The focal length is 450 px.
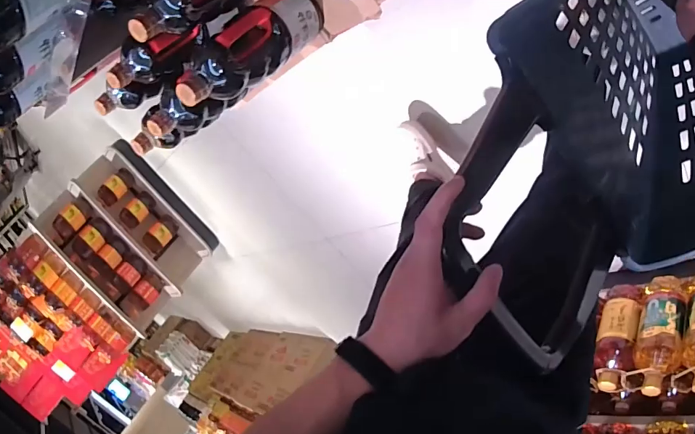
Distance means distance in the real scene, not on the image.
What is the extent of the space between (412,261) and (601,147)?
1.141 feet

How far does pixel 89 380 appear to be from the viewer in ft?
7.511

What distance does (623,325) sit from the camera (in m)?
1.128

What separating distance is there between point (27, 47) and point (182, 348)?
15.543ft

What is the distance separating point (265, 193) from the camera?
2.048m

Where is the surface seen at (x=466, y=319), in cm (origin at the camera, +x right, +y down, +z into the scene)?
(9.7, 8.4, 34.9)

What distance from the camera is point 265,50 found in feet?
1.747

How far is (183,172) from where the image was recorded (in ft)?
7.603

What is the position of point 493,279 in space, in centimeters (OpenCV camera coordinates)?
(12.2, 5.3, 35.8)

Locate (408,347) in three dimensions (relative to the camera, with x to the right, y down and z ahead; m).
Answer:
(0.051, 0.108, 0.359)

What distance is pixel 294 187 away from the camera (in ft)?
6.190

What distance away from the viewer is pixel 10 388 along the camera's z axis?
207.4 cm

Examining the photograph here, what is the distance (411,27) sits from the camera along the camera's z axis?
44.57 inches

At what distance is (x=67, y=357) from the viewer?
7.189ft
